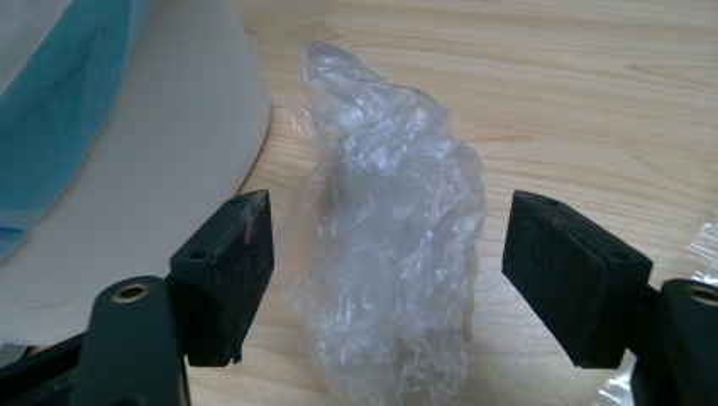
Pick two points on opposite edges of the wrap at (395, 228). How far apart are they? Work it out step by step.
Actual size ≈ 8.5 cm
Edges: (288, 217), (479, 237)
Size in pixels = √((479 - 288)² + (237 - 217)²) = 192 px
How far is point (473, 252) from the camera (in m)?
0.14
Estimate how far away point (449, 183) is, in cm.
16.2
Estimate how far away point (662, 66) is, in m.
0.19
